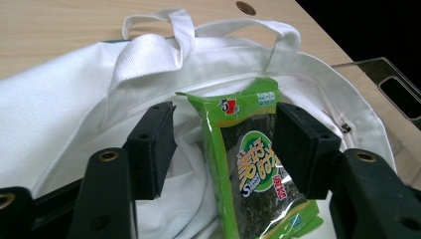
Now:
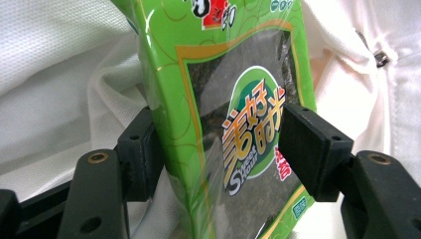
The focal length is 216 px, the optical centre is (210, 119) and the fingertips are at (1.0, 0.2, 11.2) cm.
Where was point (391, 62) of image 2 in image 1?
[352, 129]
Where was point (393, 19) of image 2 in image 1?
[344, 104]
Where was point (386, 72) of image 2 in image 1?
[352, 135]
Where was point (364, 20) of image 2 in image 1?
[329, 105]
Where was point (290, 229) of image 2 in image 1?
[289, 235]
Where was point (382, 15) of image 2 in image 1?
[338, 102]
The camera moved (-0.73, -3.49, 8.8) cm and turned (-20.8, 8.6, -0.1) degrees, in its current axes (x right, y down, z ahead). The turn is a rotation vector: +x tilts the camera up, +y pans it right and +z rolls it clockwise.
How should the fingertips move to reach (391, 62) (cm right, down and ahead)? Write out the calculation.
Same point in image 1: (352, 129)
Lens distortion: small
Corrected for the turn = (352, 129) rotated by (20.8, -8.6, 0.1) degrees = (315, 51)
Parallax in x = 315 - 391 = -76 px
Pixels from centre = 315 - 210 = 105 px
Depth = (focal length * move right - pixels from centre * move ahead) / parallax = (216 * (-0.73) - 105 * 8.8) / (-76) = (-157.68 - 924) / (-76) = -1081.68 / (-76) = 14.2 cm
Right of the camera = (x - centre x) * depth / focal length = (391 - 210) * 14.2 / 216 = 11.9 cm
Down from the camera = (y - centre y) * depth / focal length = (62 - 119) * 14.2 / 216 = -3.7 cm
From the fingertips = (right, down, depth) - fingertips = (11.9, -3.7, 14.2) - (1.0, 0.2, 11.2) = (10.9, -3.9, 3.0) cm
Would the fingertips close on that exact spot? no
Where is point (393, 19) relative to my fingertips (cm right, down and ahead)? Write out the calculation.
Same point in image 1: (344, 104)
Lens distortion: small
Corrected for the turn = (344, 104) rotated by (20.8, -8.6, 0.1) degrees = (312, 24)
Parallax in x = 312 - 393 = -81 px
Pixels from centre = 312 - 210 = 102 px
Depth = (focal length * move right - pixels from centre * move ahead) / parallax = (216 * (-0.73) - 102 * 8.8) / (-81) = (-157.68 - 897.6) / (-81) = -1055.28 / (-81) = 13.0 cm
Right of the camera = (x - centre x) * depth / focal length = (393 - 210) * 13.0 / 216 = 11.0 cm
Down from the camera = (y - centre y) * depth / focal length = (19 - 119) * 13.0 / 216 = -6.0 cm
From the fingertips = (right, down, depth) - fingertips = (11.0, -6.0, 13.0) - (1.0, 0.2, 11.2) = (10.0, -6.2, 1.8) cm
Would the fingertips close on that exact spot? no
